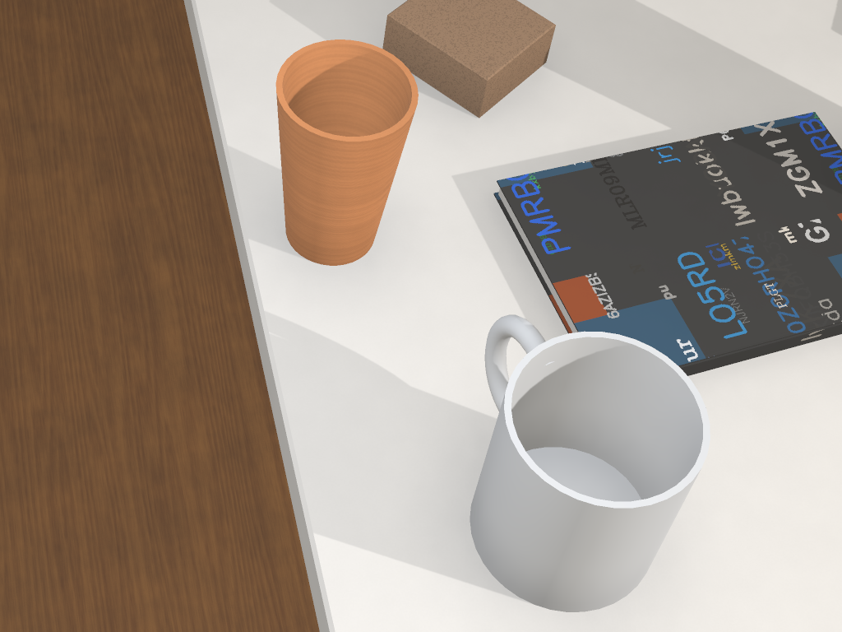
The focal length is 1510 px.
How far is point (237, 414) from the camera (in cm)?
173.7
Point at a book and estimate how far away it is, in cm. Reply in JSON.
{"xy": [693, 241], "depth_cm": 79.1}
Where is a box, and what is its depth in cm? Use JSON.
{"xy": [469, 47], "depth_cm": 83.0}
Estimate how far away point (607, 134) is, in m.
0.846
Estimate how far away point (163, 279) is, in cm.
183.9
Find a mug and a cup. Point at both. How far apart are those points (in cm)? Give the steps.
Mug: at (594, 447), depth ≈ 70.7 cm
Cup: at (335, 167), depth ≈ 69.6 cm
Offset across the image ≈ 17.7 cm
Depth offset = 70.7 - 69.6 = 1.1 cm
Straight-line distance = √(offset across the image² + depth offset²) = √(17.7² + 1.1²) = 17.7 cm
